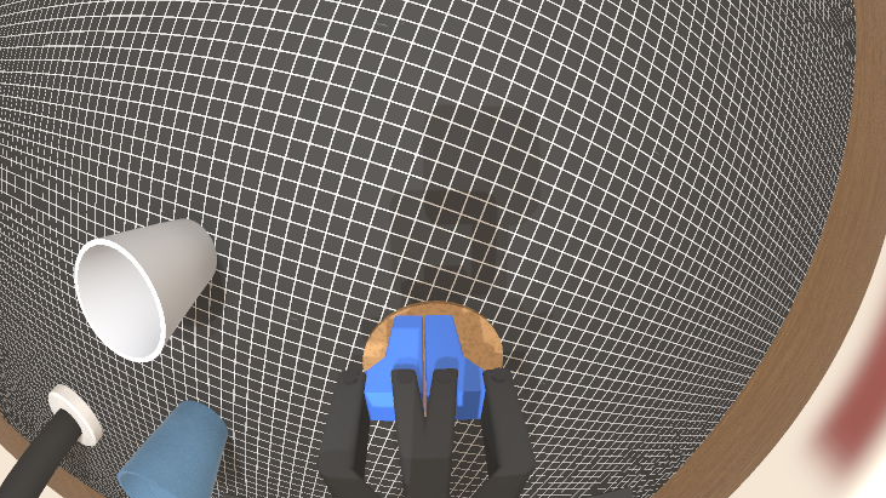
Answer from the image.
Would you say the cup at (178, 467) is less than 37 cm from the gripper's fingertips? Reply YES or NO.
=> YES.
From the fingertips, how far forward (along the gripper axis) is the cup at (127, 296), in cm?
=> ~4.4 cm.
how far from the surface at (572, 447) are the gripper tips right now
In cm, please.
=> ~27.9 cm.
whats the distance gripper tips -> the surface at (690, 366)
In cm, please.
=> ~31.6 cm.
